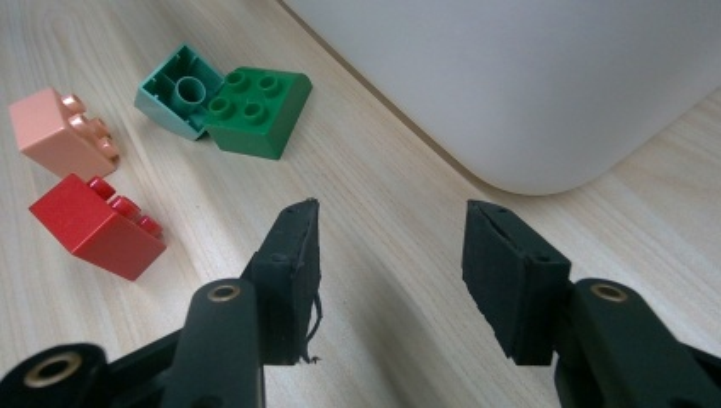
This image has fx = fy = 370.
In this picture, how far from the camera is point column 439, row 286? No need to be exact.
The camera is 13 centimetres from point column 439, row 286.
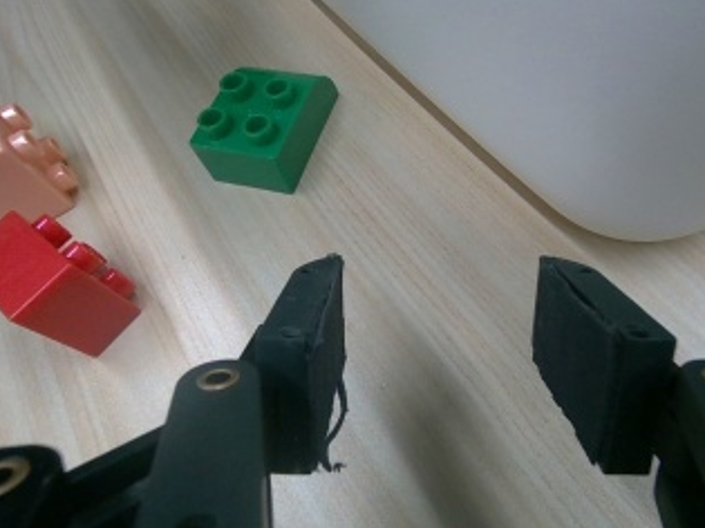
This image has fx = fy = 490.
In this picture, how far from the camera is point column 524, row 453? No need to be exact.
The camera is 12 centimetres from point column 524, row 453.
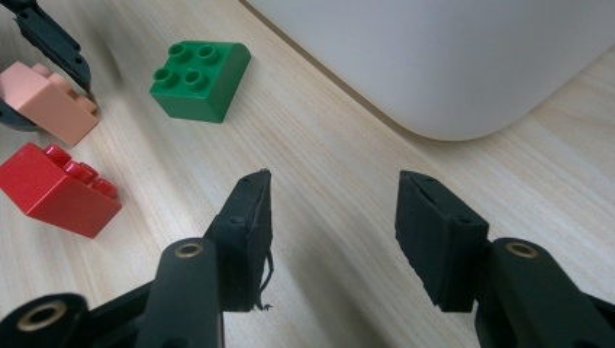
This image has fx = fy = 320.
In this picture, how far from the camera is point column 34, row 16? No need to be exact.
The camera is 15 centimetres from point column 34, row 16.
